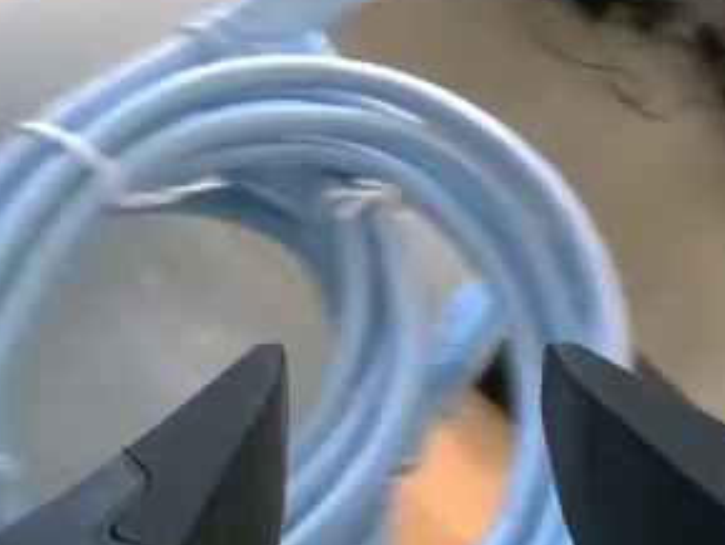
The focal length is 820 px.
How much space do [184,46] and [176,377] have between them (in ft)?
0.32

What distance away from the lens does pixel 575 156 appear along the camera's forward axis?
7.003 feet

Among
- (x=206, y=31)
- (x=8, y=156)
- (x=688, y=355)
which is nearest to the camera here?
(x=8, y=156)

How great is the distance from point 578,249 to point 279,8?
85 mm

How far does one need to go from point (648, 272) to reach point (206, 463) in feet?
6.89

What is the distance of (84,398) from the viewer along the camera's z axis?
0.711 feet

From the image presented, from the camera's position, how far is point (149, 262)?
9.59 inches

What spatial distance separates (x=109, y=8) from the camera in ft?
0.65

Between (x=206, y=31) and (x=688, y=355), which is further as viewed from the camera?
(x=688, y=355)

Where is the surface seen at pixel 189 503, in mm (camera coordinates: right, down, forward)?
(-14, 18, 65)

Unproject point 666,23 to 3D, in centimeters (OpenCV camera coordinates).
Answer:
(105.5, -86.5, 281.9)

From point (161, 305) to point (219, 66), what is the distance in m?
0.10

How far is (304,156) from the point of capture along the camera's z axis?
16.5cm

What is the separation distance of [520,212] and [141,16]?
112 millimetres

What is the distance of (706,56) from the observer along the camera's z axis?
2.85m

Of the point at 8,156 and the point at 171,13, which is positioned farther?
the point at 171,13

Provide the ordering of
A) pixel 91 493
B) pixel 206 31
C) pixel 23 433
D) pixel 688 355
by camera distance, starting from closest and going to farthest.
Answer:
pixel 91 493 → pixel 206 31 → pixel 23 433 → pixel 688 355

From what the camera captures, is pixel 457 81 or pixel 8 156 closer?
pixel 8 156

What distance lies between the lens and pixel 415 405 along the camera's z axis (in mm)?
165

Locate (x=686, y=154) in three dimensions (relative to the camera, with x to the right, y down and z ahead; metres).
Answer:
(0.969, -0.355, 2.442)

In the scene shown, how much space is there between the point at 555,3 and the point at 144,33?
2.50m

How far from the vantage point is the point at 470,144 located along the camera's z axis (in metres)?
0.16

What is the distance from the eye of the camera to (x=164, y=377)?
0.753 ft
